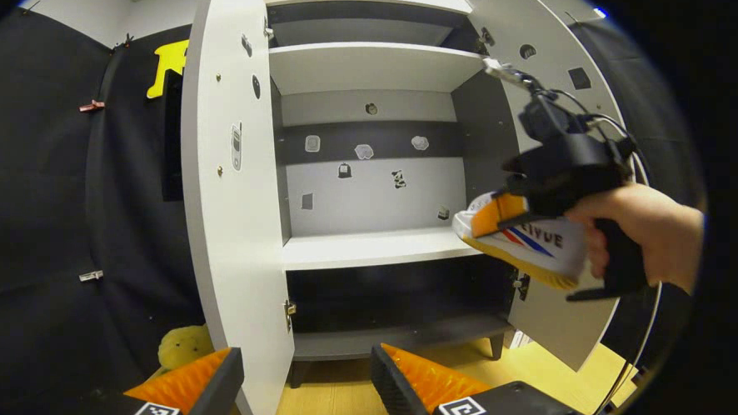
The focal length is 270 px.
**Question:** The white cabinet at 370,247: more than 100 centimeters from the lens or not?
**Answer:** No.

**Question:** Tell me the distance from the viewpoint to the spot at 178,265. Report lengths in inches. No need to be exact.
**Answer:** 28 inches from the camera.

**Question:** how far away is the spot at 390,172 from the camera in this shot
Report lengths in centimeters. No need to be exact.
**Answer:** 71 centimeters.

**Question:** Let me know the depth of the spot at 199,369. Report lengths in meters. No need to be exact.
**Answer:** It's roughly 0.09 meters from the lens.

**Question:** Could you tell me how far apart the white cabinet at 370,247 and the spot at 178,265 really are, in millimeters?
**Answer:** Approximately 679 millimeters.

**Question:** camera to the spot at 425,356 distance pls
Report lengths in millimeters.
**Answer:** I'd estimate 539 millimeters.

